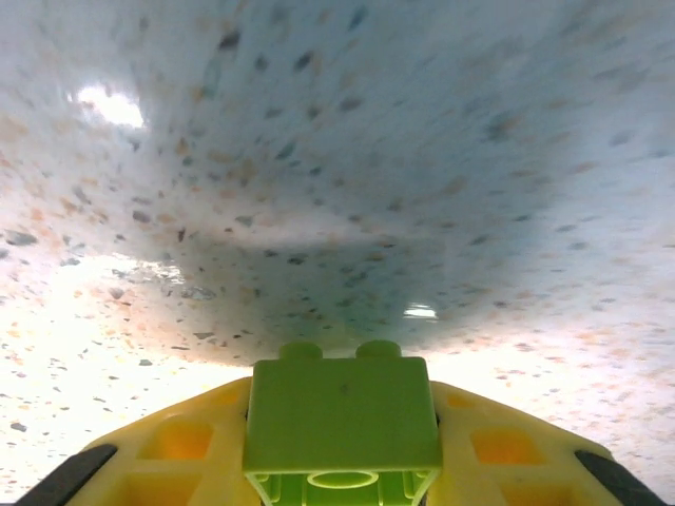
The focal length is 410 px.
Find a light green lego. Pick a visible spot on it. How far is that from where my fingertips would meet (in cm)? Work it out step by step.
Where the fingertips would meet: pixel (343, 403), depth: about 9.3 cm
Light green lego: pixel (343, 416), depth: about 6.7 cm
Forward = object depth - fingertip depth = 6.7 - 9.3 = -2.6 cm
Right of the fingertips: about 0.0 cm
Down from the fingertips: about -0.7 cm
Distance = sqrt(forward^2 + right^2 + down^2) = sqrt((-2.6)^2 + 0.0^2 + (-0.7)^2) = 2.7 cm
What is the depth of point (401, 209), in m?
0.07
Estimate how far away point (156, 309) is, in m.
0.08
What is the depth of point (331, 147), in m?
0.06
